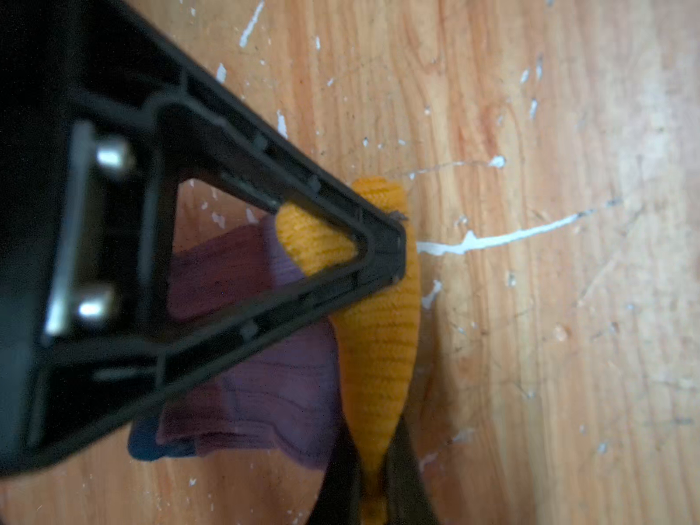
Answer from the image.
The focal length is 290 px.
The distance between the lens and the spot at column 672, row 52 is 7 cm.
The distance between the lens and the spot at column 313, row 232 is 8 cm.
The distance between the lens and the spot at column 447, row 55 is 9 cm.
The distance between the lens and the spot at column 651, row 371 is 7 cm.
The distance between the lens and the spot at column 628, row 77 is 7 cm.
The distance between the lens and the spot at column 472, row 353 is 10 cm.
